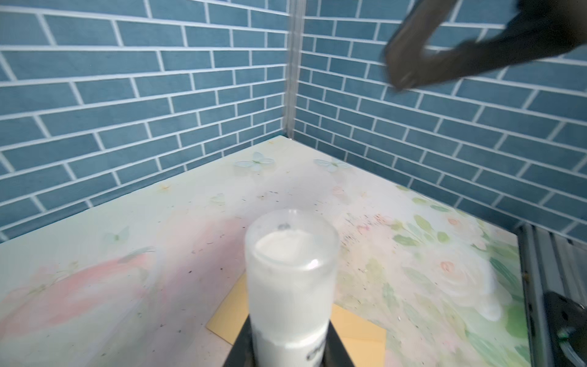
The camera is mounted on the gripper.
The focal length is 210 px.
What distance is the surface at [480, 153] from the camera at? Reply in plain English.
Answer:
About 49.0 centimeters from the camera.
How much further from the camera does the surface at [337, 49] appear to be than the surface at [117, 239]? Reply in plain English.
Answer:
23.0 centimeters, approximately.
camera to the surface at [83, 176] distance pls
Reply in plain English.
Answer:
Somewhere near 41.9 centimeters.
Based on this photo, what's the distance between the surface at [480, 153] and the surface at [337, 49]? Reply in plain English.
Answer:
The distance is about 45.6 centimeters.
